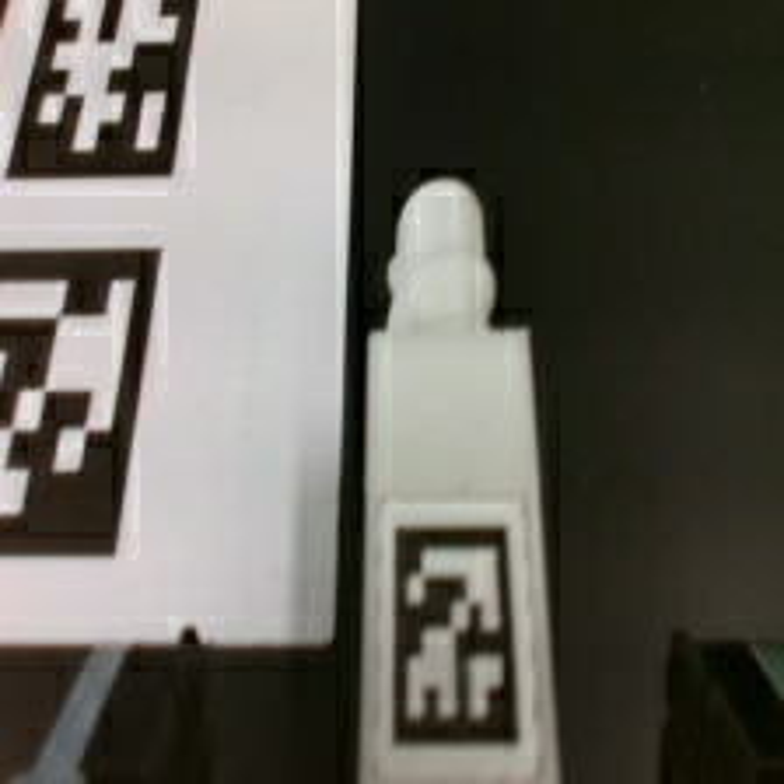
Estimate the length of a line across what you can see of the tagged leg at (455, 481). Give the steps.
True span ≈ 3.0 cm
Opposite edges: (365, 481), (537, 481)
Apparent span = 537 − 365 = 172 px
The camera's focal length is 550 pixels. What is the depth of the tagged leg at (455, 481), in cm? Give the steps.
Distance from the camera = focal length × true span ÷ apparent span = 550 × 3.0 ÷ 172 = 9.6 cm
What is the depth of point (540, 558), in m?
0.092
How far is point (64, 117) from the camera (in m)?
0.160
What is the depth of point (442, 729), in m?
0.085
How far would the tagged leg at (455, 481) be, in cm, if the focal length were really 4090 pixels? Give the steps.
Distance from the camera = focal length × true span ÷ apparent span = 4090 × 3.0 ÷ 172 = 71.3 cm
